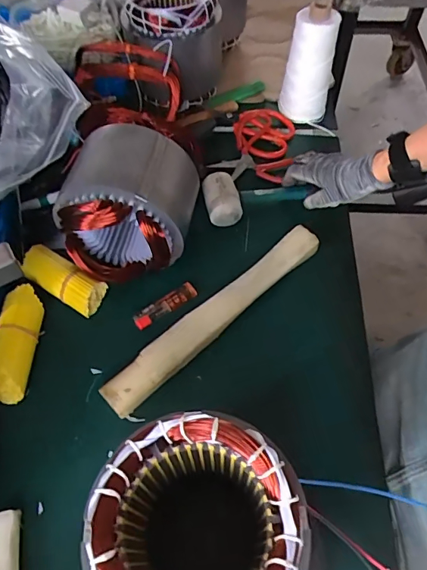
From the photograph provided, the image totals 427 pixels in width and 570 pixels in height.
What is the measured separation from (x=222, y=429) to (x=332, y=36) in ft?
1.969

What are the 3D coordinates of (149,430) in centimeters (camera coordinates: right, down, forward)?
(-4.6, 10.5, 31.5)

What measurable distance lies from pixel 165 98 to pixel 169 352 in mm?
448

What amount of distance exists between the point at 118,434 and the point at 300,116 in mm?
570

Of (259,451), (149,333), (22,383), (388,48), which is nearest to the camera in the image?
(259,451)

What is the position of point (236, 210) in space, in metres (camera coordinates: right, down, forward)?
(0.032, -0.103, 0.603)

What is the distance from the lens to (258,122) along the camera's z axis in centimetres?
71.8

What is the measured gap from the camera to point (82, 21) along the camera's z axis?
0.672 meters

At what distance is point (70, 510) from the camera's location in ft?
1.467

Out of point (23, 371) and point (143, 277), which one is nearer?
point (23, 371)

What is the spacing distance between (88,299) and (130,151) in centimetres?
18.0

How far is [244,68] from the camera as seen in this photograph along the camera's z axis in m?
0.842

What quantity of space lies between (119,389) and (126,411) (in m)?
0.026

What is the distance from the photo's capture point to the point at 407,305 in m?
1.466

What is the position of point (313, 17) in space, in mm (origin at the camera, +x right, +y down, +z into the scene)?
(144, -386, 632)

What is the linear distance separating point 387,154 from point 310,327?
9.11 inches

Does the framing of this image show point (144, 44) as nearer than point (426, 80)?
Yes

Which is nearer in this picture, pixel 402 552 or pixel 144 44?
pixel 402 552

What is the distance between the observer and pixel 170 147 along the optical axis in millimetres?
509

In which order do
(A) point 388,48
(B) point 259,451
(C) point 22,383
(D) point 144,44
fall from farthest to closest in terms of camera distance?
(A) point 388,48
(D) point 144,44
(C) point 22,383
(B) point 259,451

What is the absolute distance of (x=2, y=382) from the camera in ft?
1.559

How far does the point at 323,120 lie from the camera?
0.782 m

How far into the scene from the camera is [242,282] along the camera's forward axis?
1.823ft
